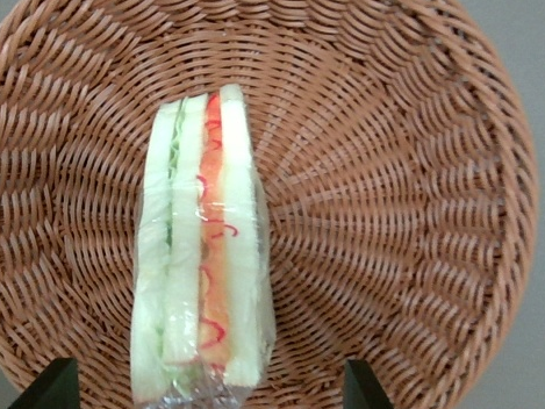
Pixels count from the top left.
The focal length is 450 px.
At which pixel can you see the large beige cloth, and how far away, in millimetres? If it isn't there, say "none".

none

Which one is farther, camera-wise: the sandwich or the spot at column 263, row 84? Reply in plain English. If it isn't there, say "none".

It would be the spot at column 263, row 84.

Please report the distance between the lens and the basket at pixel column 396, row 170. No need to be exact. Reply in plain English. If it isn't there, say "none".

257mm from the camera.

